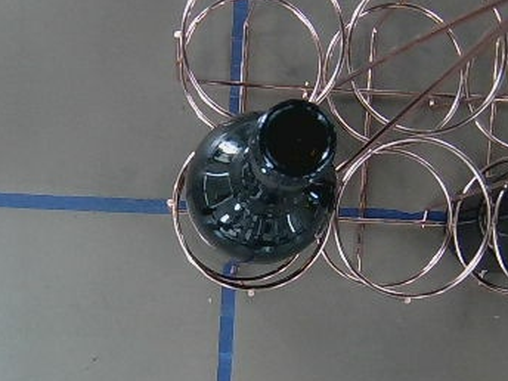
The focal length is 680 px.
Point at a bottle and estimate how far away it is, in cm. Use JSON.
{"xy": [260, 174], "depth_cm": 23.5}
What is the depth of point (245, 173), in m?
0.281
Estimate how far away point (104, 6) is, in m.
0.460
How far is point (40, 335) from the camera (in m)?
0.481
